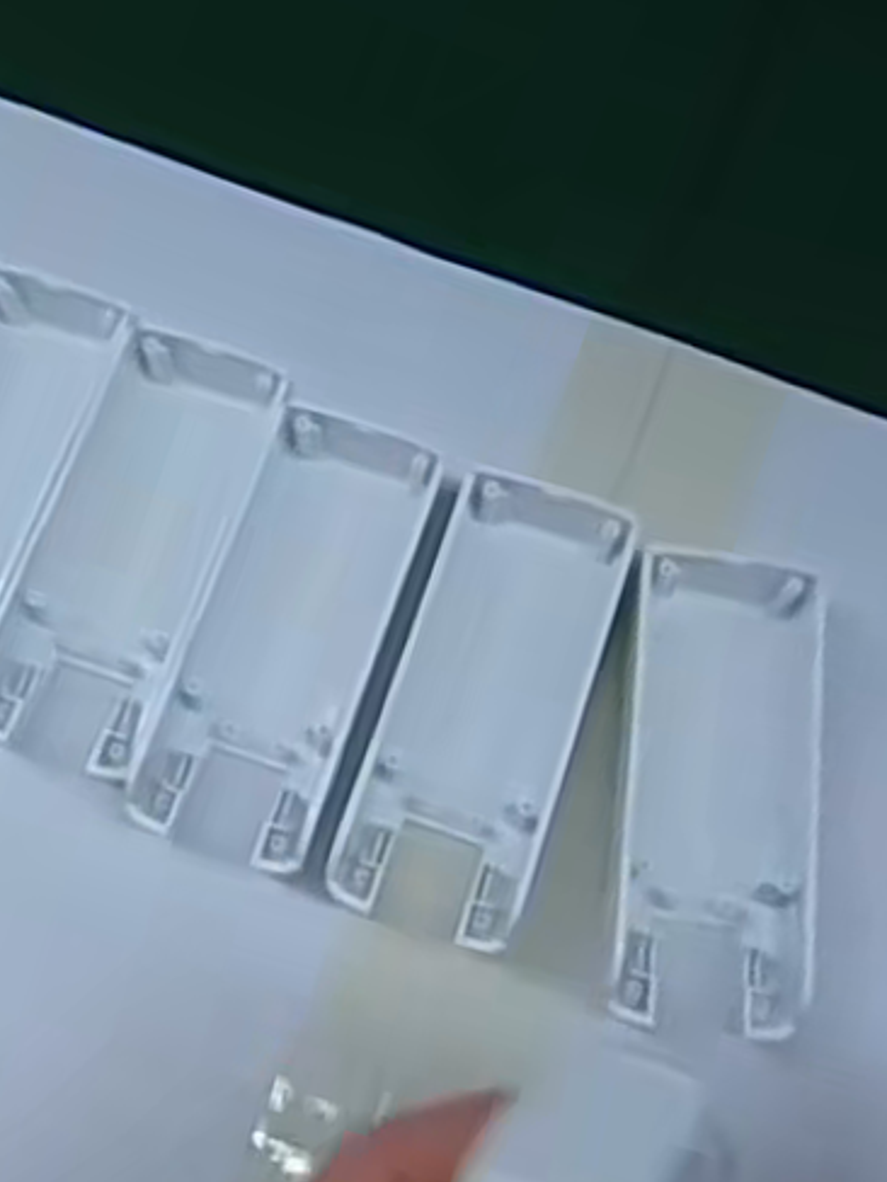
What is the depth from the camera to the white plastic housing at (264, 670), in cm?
39.8
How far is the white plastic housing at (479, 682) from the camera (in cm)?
38.9
